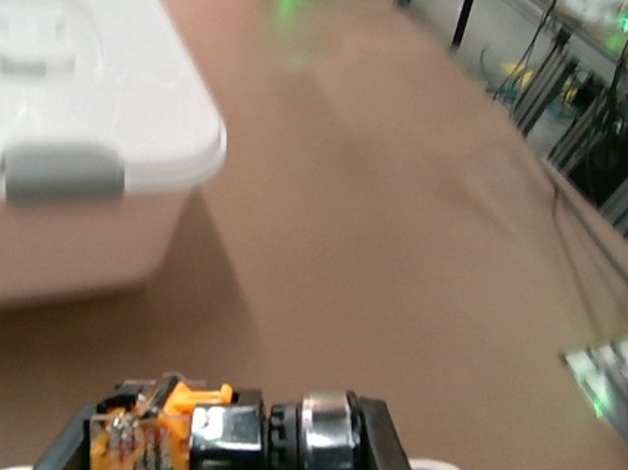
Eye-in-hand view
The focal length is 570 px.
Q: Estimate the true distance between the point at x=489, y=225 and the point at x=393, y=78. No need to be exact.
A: 331 millimetres
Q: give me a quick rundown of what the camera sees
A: A plastic bin with a white lid and a grey latch is at the left on a brown surface. Part of the gripper, with black, metallic and orange parts, shows at the bottom edge. Cables and metal framing are in the background at the upper right, and a shiny item with a green glow is at the right edge.
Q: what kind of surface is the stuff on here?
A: It's a smooth, plain brown tabletop.
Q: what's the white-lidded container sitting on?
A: The brown tabletop.
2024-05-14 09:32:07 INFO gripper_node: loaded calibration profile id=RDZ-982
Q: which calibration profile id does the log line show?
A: The calibration profile id is RDZ-982.
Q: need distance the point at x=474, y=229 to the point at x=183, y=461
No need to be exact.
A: 607 millimetres
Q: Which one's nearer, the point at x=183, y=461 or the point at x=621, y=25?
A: The point at x=183, y=461
